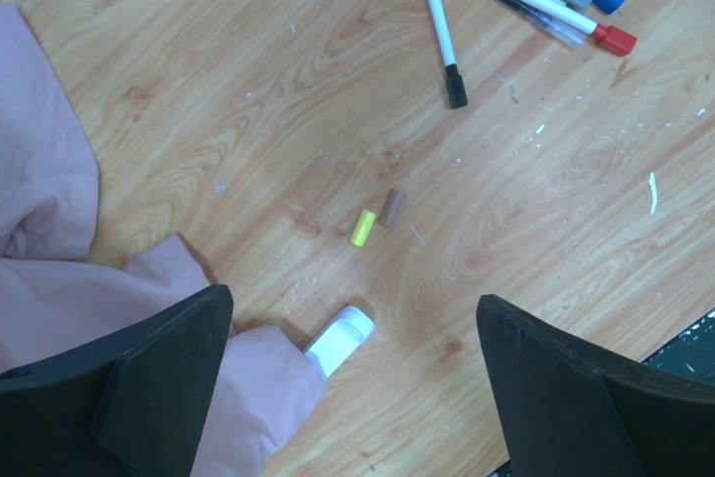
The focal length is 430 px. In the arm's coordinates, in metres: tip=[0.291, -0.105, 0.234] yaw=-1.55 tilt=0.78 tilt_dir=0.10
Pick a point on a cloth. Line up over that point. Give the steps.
Cloth: pixel (19, 302)
Spot straight below the gripper: (375, 240)
Offset right in the image: about -0.290 m
Offset up in the image: about -0.054 m
Image right, in the arm's axes = (cos(yaw), sin(yaw)) = (cos(-1.55), sin(-1.55)) = (0.021, -1.000)
Image up, in the arm's axes = (-sin(yaw), cos(yaw)) = (1.000, 0.021)
Move = offset right * image right + offset up * image up = -0.290 * (0.021, -1.000) + (-0.054) * (1.000, 0.021) = (-0.060, 0.289) m
Goal = tip + move = (0.291, -0.105) + (-0.060, 0.289) = (0.231, 0.184) m
Distance to move = sqrt((-0.060)^2 + 0.289^2) = 0.295 m
Lined up before the move (within 0.02 m)? 0.295 >= 0.02, so no
